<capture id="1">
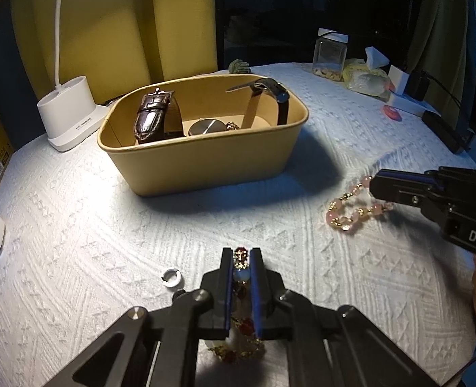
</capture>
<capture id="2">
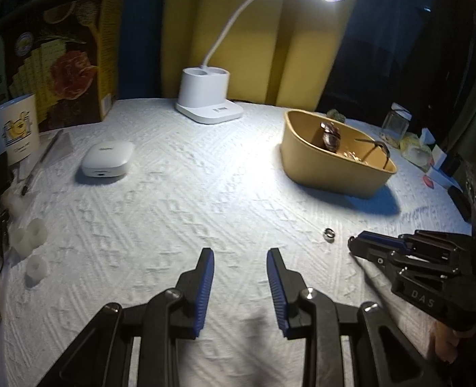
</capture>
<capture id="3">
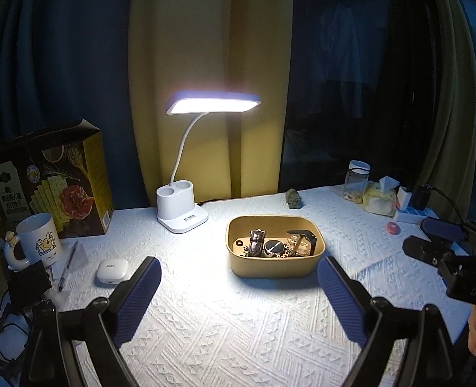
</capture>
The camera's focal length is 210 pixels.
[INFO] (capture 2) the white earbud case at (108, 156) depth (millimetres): 181
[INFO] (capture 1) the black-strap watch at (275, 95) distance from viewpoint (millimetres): 132
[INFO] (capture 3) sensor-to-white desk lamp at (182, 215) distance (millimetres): 465
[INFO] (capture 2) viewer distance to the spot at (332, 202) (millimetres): 232
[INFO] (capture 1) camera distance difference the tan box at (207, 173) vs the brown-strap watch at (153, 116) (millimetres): 27
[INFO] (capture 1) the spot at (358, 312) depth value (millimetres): 60
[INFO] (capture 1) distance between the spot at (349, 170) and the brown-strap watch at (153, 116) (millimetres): 179
